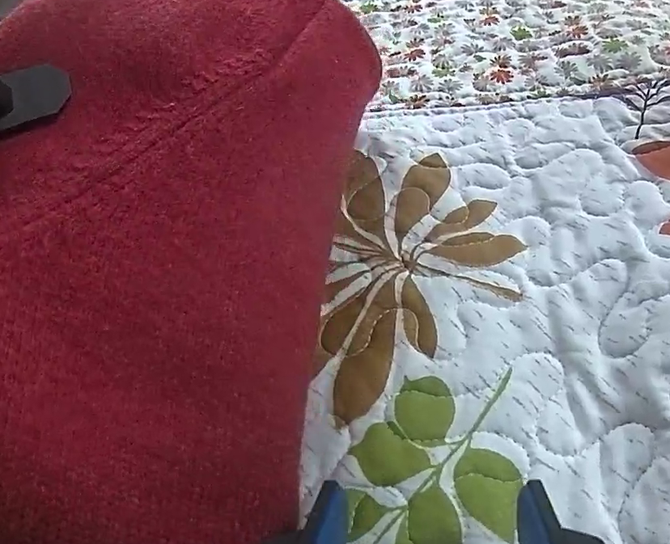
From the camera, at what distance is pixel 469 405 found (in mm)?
150

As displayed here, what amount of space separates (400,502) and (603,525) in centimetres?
6.2

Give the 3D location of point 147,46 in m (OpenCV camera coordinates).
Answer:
(-0.060, -0.072, 0.137)

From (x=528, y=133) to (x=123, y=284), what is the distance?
0.19 meters

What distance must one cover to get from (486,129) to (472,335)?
117mm

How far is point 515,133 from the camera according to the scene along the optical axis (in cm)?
22.4

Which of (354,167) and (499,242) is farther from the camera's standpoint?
(354,167)

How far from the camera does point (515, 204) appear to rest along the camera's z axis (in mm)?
200

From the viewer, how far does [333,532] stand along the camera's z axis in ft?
0.32

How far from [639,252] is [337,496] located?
0.14 metres

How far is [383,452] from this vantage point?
0.15 meters

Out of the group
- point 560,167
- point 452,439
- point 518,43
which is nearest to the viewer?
point 452,439

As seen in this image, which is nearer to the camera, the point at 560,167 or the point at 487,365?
the point at 487,365

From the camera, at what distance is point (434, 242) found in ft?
0.64

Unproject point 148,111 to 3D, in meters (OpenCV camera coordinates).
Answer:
(-0.056, -0.049, 0.136)

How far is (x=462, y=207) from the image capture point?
20.6 centimetres

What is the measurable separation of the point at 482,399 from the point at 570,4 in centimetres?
27.5

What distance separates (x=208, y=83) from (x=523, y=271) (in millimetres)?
130

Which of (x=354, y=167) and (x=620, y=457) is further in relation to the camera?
(x=354, y=167)

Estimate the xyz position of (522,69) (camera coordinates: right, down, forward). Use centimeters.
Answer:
(9.8, -11.9, 25.1)

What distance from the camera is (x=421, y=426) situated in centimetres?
14.9

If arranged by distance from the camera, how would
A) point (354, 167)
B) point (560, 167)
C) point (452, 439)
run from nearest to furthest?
point (452, 439), point (560, 167), point (354, 167)

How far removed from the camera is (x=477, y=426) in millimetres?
145
